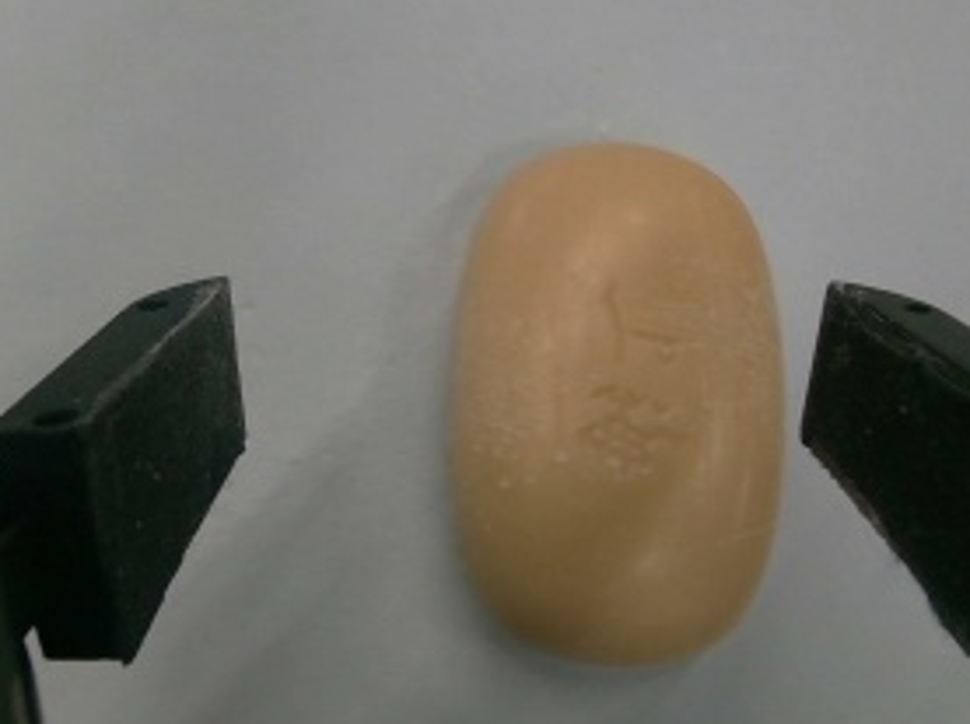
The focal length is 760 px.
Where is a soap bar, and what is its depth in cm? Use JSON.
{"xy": [618, 396], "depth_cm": 12.4}
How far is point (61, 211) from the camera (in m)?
0.150
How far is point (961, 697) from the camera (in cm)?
14.1
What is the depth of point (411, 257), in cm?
15.3
